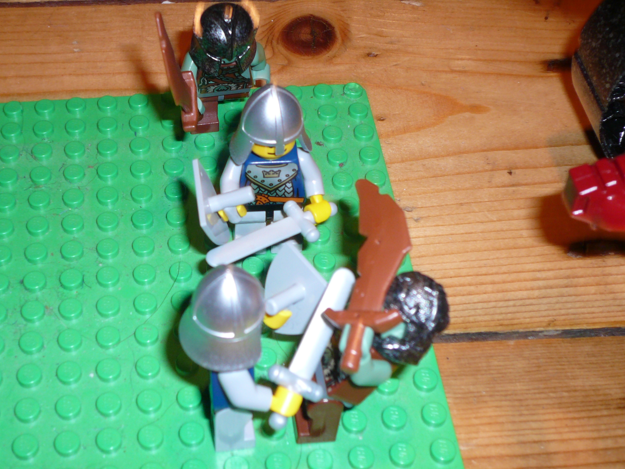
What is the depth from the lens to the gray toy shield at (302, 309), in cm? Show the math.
Edges: (289, 240), (289, 335)
True size across the view: about 1.9 cm
Apparent size = 335 - 240 = 95 px
Focal length: about 1040 px
Depth = focal length * true size / apparent size = 1040 * 1.9 / 95 = 20.8 cm
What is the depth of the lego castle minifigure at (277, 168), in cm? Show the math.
Edges: (266, 84), (265, 224)
True size across the view: about 3.0 cm
Apparent size = sqrt((266 - 265)^2 + (224 - 84)^2) = 140 px
Depth = focal length * true size / apparent size = 1040 * 3.0 / 140 = 22.3 cm
